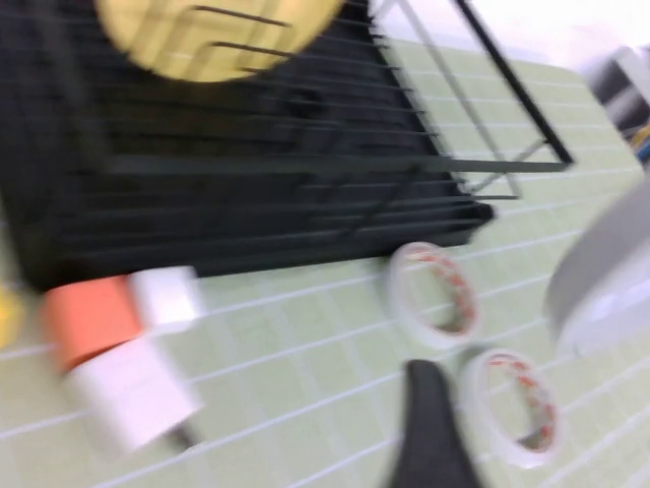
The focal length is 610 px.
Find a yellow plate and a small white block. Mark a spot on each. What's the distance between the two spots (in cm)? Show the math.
Yellow plate: pixel (179, 40), depth ≈ 44.7 cm
Small white block: pixel (166, 292), depth ≈ 36.7 cm
Gap across the image ≈ 17.8 cm
Depth gap = 44.7 - 36.7 = 8.0 cm
Distance = √(gap across the image² + depth gap²) = √(17.8² + 8.0²) = 19.5 cm
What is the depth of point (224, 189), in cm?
44.0
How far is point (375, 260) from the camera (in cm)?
52.1
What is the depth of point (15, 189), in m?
0.354
